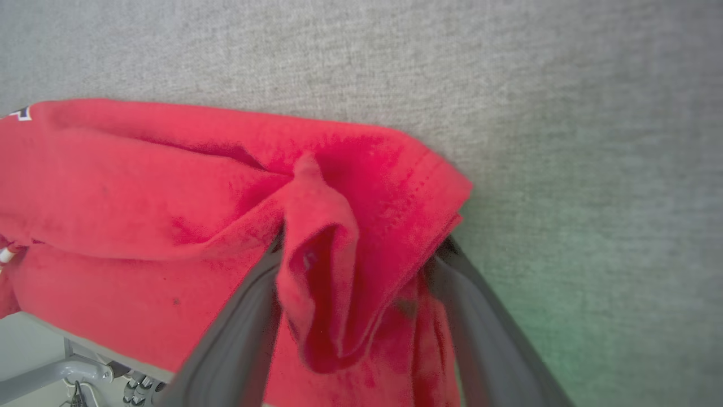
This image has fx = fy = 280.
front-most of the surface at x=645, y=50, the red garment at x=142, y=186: the surface at x=645, y=50
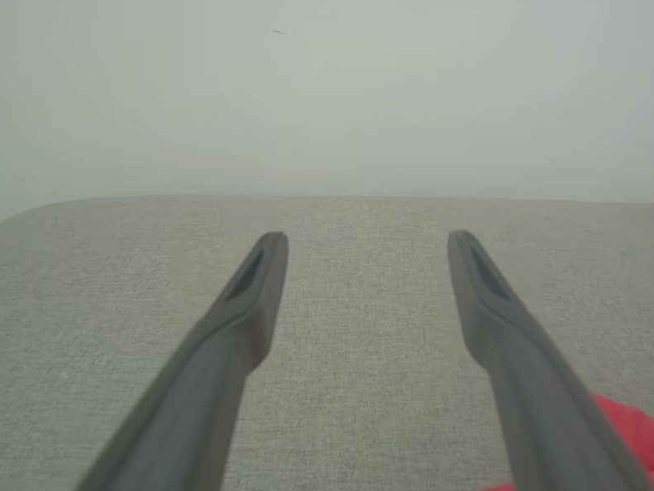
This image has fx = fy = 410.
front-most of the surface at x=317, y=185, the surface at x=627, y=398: the surface at x=627, y=398
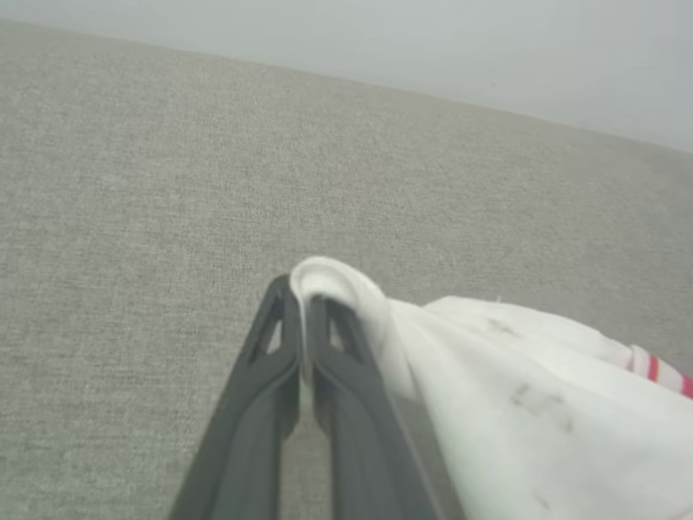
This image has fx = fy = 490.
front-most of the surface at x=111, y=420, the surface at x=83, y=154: the surface at x=111, y=420
